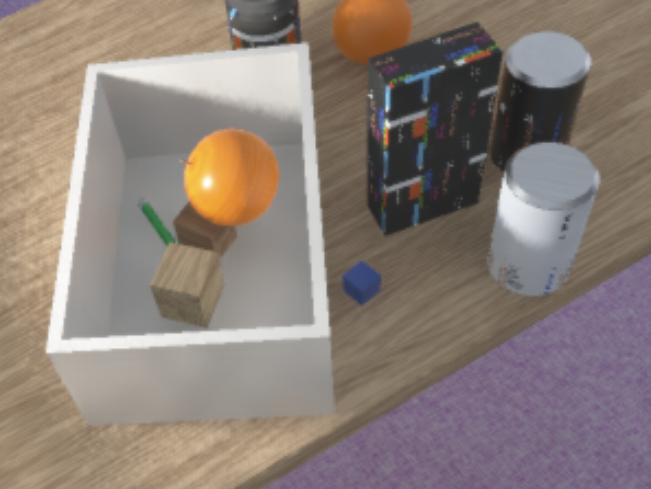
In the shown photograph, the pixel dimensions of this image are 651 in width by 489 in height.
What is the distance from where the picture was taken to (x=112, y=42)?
976 millimetres

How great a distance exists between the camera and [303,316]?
74.6cm

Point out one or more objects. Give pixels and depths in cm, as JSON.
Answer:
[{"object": "jar", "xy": [261, 5], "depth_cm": 81.8}, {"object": "block", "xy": [187, 283], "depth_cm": 70.9}]

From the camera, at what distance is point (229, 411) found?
2.241 ft

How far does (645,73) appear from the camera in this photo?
2.968 feet

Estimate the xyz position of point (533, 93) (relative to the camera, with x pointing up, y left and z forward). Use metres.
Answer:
(0.123, -0.166, 0.742)

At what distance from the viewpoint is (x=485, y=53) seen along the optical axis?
67.2cm

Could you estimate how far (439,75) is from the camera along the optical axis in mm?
664

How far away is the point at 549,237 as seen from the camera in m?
0.686

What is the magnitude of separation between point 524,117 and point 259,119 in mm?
239

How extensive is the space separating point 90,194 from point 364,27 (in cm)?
33.0

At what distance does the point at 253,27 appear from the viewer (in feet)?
2.742

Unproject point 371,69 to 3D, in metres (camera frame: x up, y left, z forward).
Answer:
(0.133, -0.033, 0.676)
